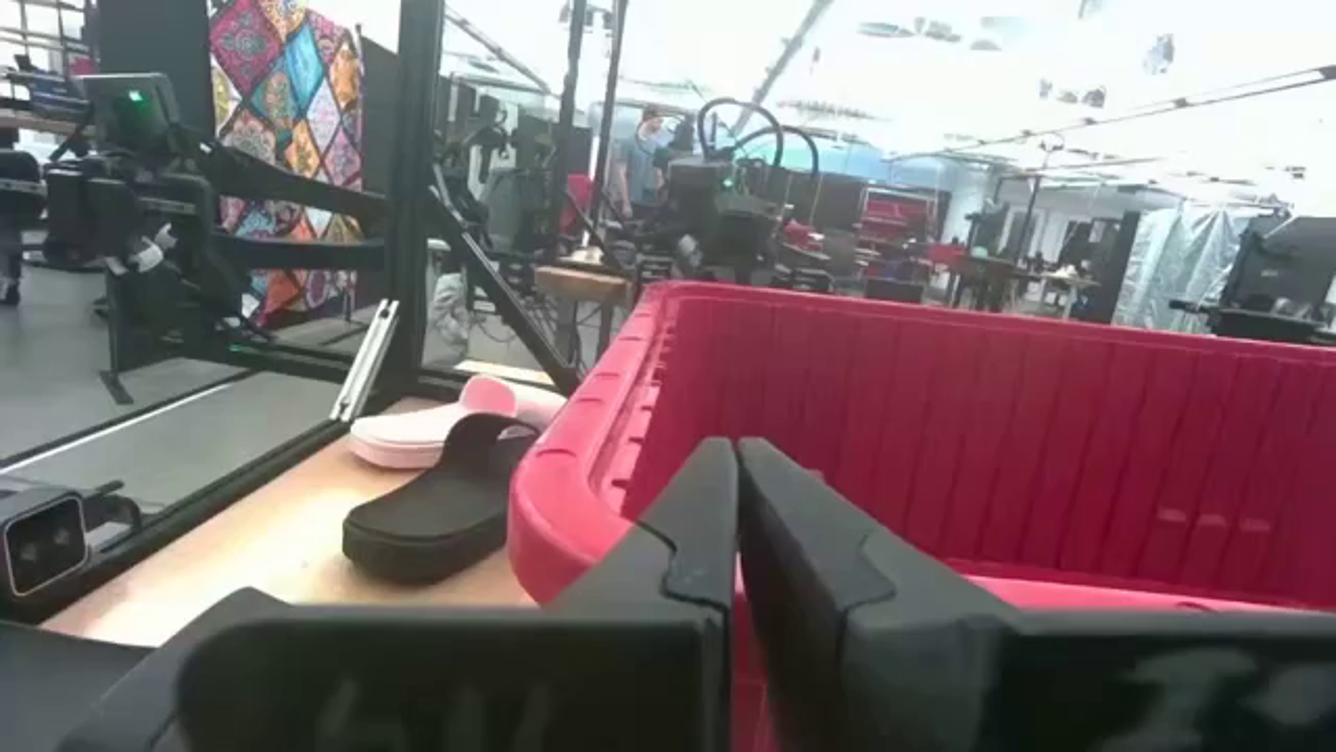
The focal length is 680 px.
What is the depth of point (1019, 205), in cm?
472.6
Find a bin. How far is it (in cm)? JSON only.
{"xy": [1096, 460], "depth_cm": 53.3}
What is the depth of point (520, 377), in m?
0.87
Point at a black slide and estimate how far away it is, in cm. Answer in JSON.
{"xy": [428, 529], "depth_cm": 44.2}
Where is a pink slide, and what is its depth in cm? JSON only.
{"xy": [397, 439], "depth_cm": 58.6}
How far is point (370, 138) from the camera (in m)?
3.65
